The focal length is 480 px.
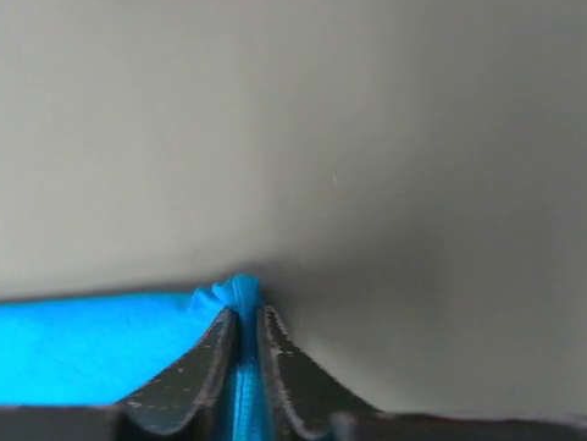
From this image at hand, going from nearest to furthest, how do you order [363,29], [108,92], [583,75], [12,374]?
[583,75], [363,29], [108,92], [12,374]

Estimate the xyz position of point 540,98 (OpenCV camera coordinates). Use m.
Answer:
(0.053, -0.026, 0.108)

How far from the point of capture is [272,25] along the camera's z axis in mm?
136

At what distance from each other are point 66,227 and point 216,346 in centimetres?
12.5

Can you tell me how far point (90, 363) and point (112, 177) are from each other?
0.265 feet

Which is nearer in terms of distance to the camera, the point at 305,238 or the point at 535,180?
the point at 535,180

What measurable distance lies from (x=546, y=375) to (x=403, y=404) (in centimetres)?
3.8

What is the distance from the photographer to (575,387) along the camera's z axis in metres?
0.11

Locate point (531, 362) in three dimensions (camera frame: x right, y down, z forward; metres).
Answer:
(0.058, 0.034, 0.117)

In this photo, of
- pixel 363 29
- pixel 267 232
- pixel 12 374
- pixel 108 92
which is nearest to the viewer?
pixel 363 29

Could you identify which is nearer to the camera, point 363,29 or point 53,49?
point 363,29

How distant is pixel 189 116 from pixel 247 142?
0.02 m

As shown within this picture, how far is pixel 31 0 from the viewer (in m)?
0.19

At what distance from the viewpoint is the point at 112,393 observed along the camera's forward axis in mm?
191

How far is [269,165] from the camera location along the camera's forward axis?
0.14m

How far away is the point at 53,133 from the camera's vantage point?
193mm

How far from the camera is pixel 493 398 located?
0.12 m

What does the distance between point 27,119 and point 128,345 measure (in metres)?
0.11

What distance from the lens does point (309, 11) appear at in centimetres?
13.0

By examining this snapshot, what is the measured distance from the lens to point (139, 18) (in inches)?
6.27

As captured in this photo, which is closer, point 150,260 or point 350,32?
point 350,32

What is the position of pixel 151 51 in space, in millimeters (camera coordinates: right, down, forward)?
(-47, -56, 159)

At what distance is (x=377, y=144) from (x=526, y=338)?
0.197 feet
